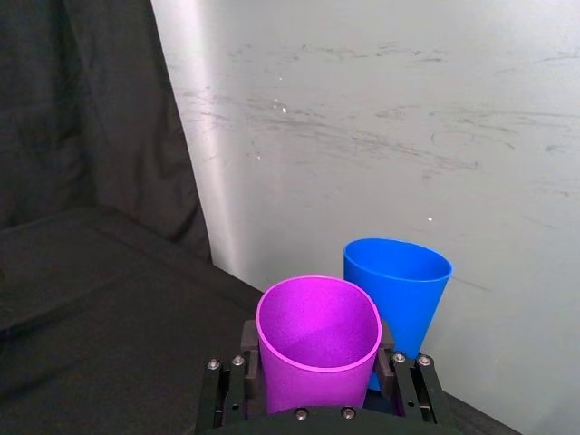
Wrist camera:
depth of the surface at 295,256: 83.7 cm
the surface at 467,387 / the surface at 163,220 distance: 71.7 cm
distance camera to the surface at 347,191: 66.4 cm
